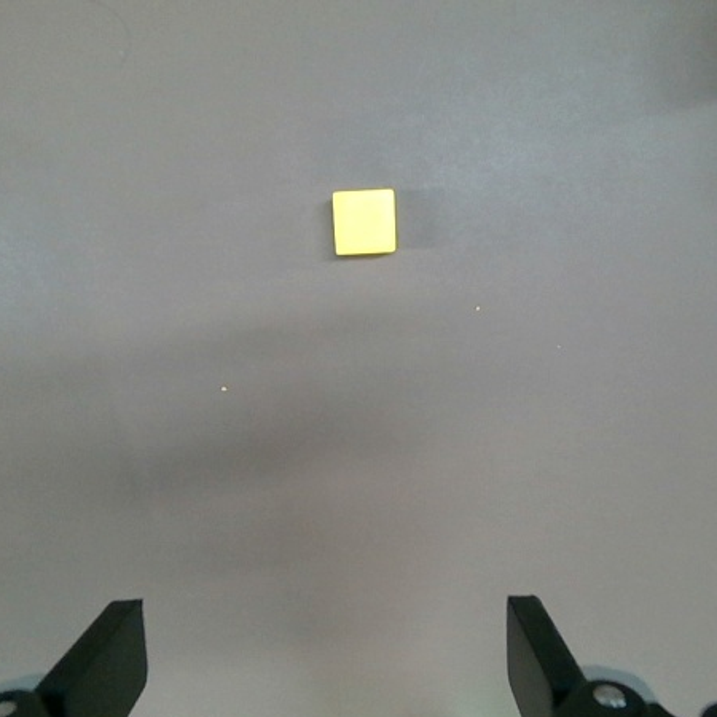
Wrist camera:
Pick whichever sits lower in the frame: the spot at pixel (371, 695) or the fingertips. the spot at pixel (371, 695)
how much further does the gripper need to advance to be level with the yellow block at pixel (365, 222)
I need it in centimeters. 35.0
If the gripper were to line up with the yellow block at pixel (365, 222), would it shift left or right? right
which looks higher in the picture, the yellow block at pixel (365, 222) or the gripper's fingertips the yellow block at pixel (365, 222)
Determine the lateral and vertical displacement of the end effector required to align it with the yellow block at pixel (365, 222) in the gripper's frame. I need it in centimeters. right: 1.3, up: 15.1
